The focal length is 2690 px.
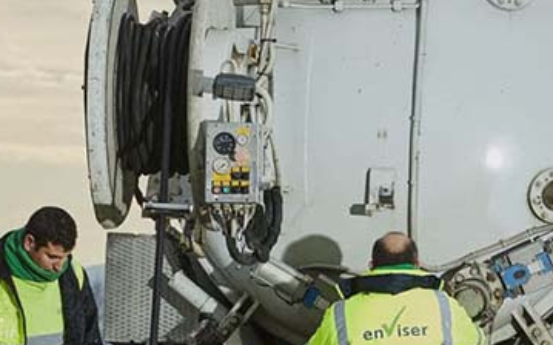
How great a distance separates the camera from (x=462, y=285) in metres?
10.5

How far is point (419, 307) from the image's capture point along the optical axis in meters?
9.98

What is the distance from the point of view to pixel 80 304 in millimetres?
10841

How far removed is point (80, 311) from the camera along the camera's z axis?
1082 centimetres

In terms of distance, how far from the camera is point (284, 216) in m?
10.5

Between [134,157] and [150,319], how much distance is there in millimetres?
758

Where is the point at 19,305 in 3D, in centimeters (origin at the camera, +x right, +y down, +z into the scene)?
(-102, 53, 1066)

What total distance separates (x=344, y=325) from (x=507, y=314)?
0.87m

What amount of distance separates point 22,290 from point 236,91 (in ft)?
4.29

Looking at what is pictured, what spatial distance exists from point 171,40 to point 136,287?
1.14 meters

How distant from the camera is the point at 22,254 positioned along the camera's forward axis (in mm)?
10607

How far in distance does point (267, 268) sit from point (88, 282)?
2.74 ft

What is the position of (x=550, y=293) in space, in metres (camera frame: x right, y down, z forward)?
(1.09, 0.48, 10.62)

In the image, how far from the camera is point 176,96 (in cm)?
1035

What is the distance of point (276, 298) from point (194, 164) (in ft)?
2.65

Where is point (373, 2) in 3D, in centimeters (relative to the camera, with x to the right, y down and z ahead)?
(38, -67, 1061)

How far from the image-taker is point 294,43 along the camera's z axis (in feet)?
34.6

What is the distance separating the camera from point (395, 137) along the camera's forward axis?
1041 centimetres
